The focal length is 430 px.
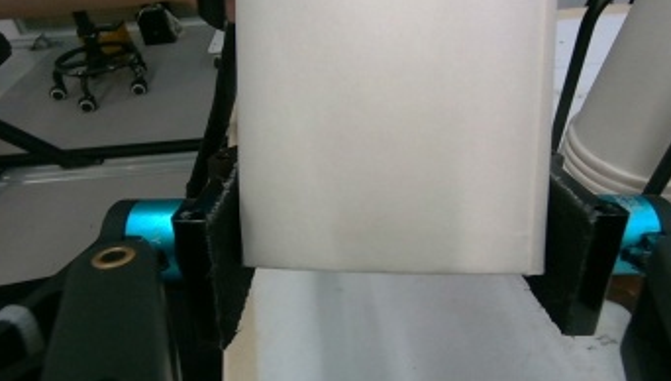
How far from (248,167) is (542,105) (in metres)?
0.058

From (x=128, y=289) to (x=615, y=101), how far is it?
0.689 ft

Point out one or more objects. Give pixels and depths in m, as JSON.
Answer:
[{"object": "cup", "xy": [666, 85], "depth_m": 0.171}]

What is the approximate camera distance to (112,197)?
133.5 cm

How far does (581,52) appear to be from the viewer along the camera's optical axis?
0.682ft

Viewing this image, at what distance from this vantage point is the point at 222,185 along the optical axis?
0.087 m

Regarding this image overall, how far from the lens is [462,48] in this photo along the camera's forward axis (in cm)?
7.6

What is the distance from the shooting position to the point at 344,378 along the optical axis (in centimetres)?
18.8

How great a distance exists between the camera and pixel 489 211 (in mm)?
80

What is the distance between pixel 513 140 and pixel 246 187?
0.173ft

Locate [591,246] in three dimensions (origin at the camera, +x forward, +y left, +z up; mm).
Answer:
(76, -46, -10)

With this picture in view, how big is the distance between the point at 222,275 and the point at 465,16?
65 mm

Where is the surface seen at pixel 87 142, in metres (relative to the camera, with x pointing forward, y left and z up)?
(1.565, 0.898, 0.174)

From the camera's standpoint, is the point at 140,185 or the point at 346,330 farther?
the point at 140,185

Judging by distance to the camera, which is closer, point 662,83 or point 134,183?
point 662,83

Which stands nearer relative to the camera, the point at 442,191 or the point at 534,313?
the point at 442,191

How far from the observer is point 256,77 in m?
0.083

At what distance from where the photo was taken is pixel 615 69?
190 mm
